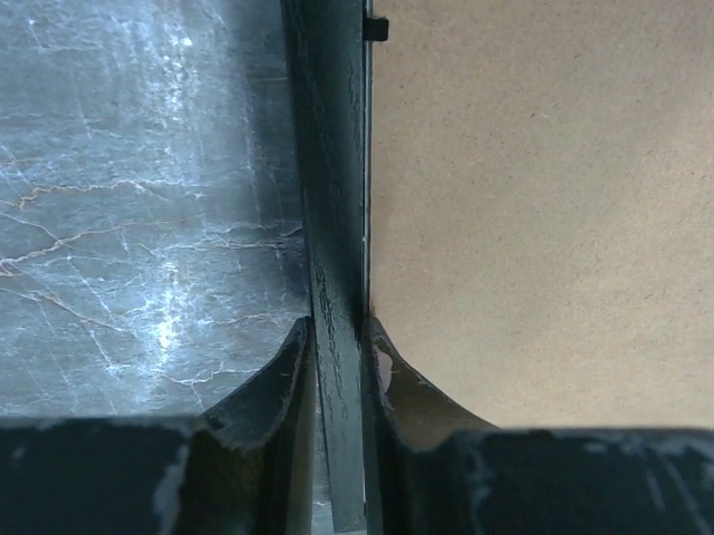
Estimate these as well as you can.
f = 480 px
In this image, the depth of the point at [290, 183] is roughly 126 millimeters.
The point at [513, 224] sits 140 millimeters from the camera.
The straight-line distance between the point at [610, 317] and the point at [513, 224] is 60 millimeters.
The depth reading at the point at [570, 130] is 125 millimeters.
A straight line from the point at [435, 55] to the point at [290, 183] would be 47 millimeters long.
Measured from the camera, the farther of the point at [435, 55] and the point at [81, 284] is the point at [81, 284].
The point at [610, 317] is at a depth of 170 millimeters.
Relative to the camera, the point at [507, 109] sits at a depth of 119 millimeters.
